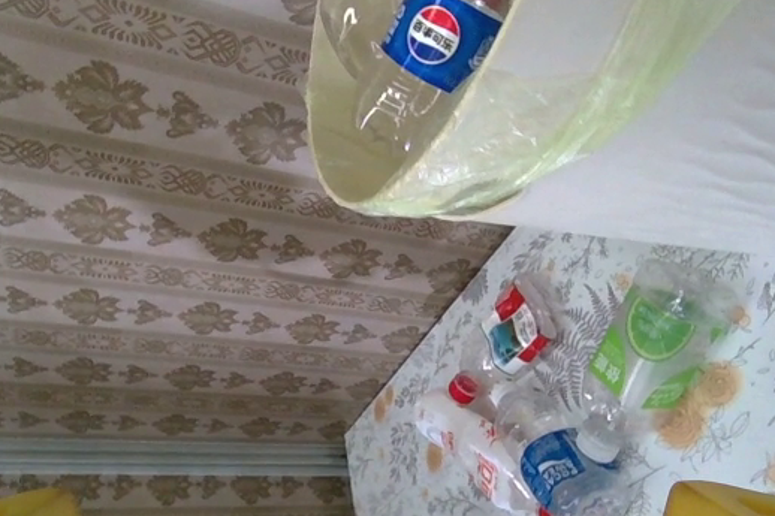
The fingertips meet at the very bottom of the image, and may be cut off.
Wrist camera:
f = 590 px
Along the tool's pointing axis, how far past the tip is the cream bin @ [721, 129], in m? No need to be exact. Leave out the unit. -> 0.17
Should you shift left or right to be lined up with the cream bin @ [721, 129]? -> right
